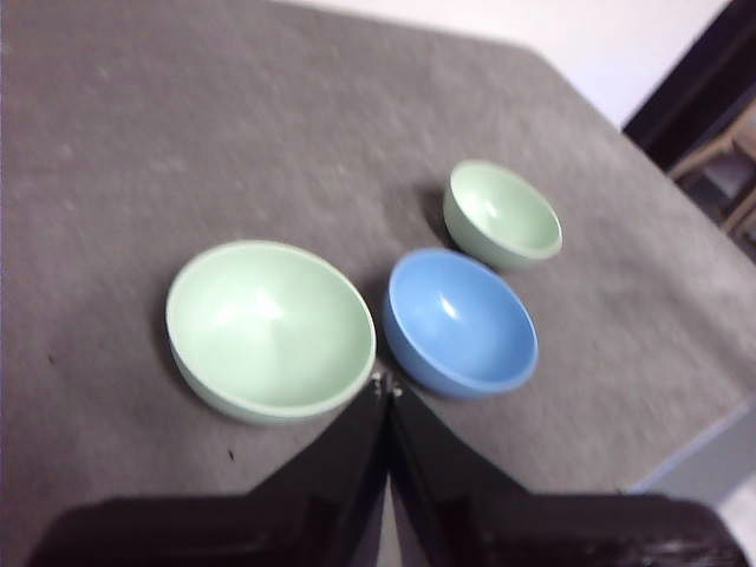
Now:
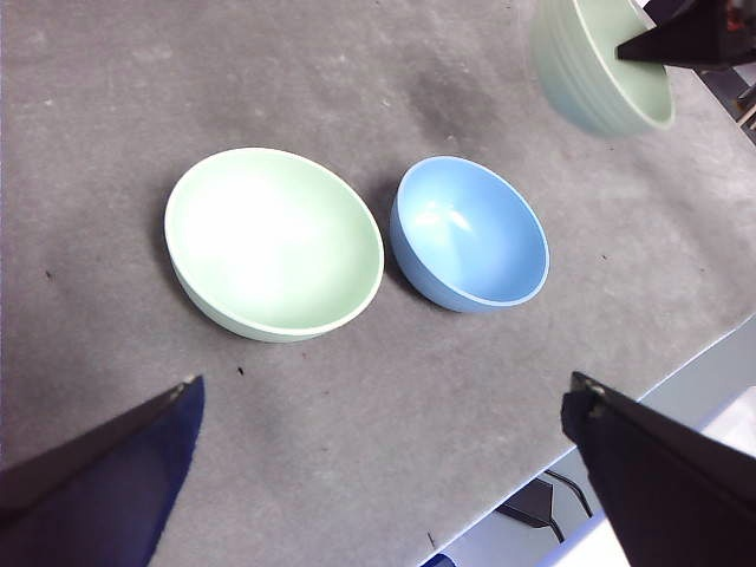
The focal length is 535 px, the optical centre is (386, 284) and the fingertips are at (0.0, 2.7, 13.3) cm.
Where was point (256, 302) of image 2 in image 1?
[251, 384]
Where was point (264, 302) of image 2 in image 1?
[258, 384]
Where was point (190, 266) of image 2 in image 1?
[189, 350]
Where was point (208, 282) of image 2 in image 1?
[206, 365]
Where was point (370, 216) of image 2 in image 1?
[362, 303]
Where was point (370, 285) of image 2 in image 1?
[362, 366]
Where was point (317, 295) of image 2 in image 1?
[310, 376]
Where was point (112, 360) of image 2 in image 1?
[105, 444]
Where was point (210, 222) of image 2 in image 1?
[210, 310]
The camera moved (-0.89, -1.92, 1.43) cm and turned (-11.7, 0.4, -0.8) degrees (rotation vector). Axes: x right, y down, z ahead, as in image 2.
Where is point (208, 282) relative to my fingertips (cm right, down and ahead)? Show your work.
Same point in image 1: (206, 365)
Lens distortion: small
Without the rotation = (206, 365) rotated by (11.7, -0.4, 0.8) degrees = (203, 253)
Disparity in y = 253 - 282 = -29 px
Pixels from centre = 253 - 284 = -31 px
Depth = (focal length * move down - pixels from centre * move ahead) / disparity = (535 * (-1.92) - (-31) * 1.43) / (-29) = (-1027.2 - (-44.33)) / (-29) = -982.87 / (-29) = 33.9 cm
Right of the camera = (x - centre x) * depth / focal length = (208 - 386) * 33.9 / 535 = -11.3 cm
Down from the camera = (y - centre y) * depth / focal length = (282 - 284) * 33.9 / 535 = -0.1 cm
From the fingertips = (right, down, depth) - fingertips = (-11.3, -0.1, 33.9) - (0.0, 2.7, 13.3) = (-11.3, -2.8, 20.6) cm
Between the fingers? no
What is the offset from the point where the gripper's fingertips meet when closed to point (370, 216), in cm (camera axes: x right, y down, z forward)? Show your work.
Same point in image 1: (362, 303)
Lens distortion: small
Without the rotation = (362, 303) rotated by (11.7, -0.4, 0.8) degrees = (358, 192)
Disparity in y = 192 - 216 = -24 px
Pixels from centre = 192 - 284 = -92 px
Depth = (focal length * move down - pixels from centre * move ahead) / disparity = (535 * (-1.92) - (-92) * 1.43) / (-24) = (-1027.2 - (-131.56)) / (-24) = -895.64 / (-24) = 37.3 cm
Right of the camera = (x - centre x) * depth / focal length = (370 - 386) * 37.3 / 535 = -1.1 cm
Down from the camera = (y - centre y) * depth / focal length = (216 - 284) * 37.3 / 535 = -4.7 cm
From the fingertips = (right, down, depth) - fingertips = (-1.1, -4.7, 37.3) - (0.0, 2.7, 13.3) = (-1.1, -7.4, 24.0) cm
Between the fingers? no
